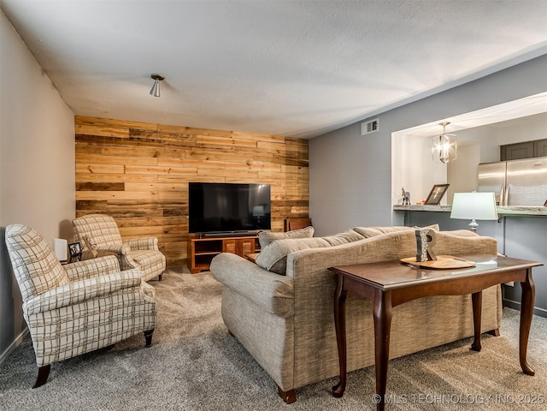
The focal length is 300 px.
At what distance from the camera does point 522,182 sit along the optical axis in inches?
191

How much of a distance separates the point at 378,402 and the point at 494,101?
3.06 metres

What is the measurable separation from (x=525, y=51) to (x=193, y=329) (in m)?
3.78

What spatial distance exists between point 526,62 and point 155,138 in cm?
482

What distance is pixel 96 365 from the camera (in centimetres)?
210

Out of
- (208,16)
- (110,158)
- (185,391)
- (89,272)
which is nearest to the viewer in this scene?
(185,391)

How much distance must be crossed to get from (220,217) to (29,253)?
3.25m

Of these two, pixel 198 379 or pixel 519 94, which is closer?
pixel 198 379

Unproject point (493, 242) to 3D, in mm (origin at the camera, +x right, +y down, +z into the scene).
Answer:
(1758, 297, 2422)

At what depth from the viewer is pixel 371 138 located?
15.3 feet

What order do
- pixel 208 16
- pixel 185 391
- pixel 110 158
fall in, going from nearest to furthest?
pixel 185 391, pixel 208 16, pixel 110 158

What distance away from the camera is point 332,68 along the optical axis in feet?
9.78

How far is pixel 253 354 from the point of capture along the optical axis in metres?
2.02

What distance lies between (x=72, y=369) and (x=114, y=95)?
3001 millimetres

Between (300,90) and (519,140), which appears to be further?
(519,140)

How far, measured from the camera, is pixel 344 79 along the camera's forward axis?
10.6 ft

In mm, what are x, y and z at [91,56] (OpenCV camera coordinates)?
(-1613, -1325, 2693)

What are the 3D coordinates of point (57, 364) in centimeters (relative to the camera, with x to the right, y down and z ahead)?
(-150, 110, 211)

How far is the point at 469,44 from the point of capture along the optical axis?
2.52 metres

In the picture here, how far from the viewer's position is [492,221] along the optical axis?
3395 millimetres

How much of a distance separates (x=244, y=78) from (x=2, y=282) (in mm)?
2685

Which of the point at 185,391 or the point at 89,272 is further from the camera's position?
the point at 89,272

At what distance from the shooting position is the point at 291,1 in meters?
1.98
